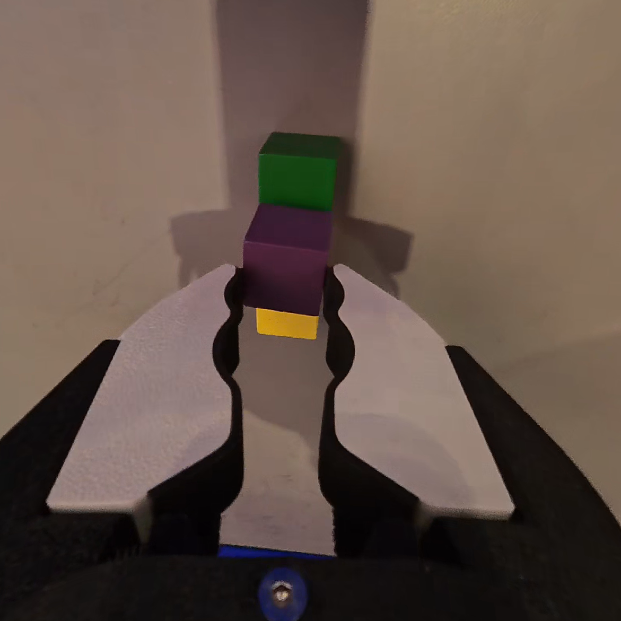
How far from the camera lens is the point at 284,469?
0.933 ft

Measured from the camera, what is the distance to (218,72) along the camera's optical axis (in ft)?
0.469

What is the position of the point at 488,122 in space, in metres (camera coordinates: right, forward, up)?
(0.059, 0.146, 0.064)

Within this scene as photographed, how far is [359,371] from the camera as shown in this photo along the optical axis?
0.289ft

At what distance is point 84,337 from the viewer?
0.749 ft

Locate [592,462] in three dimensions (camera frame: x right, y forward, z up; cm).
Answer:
(15.3, 24.6, -8.2)

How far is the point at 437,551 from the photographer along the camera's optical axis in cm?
6.5

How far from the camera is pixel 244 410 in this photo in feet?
0.825

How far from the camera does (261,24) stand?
13.4 cm

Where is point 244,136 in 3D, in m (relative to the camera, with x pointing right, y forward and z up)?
(-0.025, 0.156, 0.065)

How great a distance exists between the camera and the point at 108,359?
0.087 m

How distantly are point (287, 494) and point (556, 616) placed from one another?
267 mm

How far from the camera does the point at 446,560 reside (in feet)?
0.205

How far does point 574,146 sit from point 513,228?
0.033 metres
